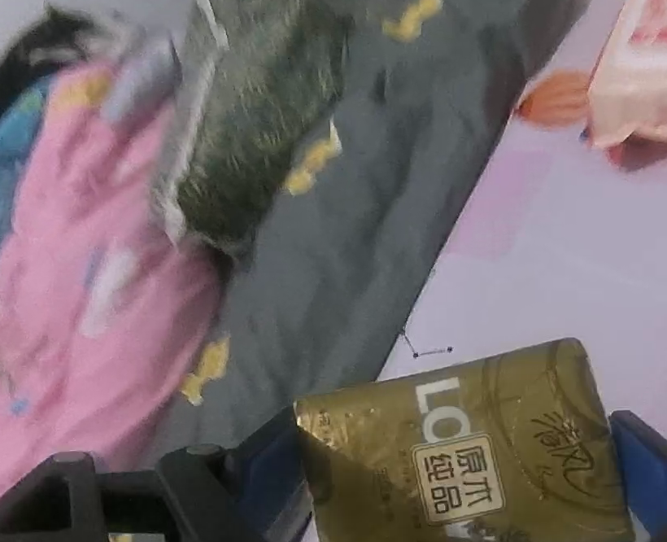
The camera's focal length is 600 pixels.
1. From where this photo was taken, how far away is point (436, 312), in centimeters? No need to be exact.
Depth: 41 cm.
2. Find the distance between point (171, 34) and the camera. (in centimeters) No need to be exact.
The camera is 97 cm from point (171, 34).
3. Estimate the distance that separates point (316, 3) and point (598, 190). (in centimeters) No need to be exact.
My estimate is 55 cm.
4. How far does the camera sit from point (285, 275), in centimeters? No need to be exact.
Point (285, 275) sits about 47 cm away.
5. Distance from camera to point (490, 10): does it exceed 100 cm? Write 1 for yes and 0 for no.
0
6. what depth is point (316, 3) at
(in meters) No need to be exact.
0.78 m, roughly.
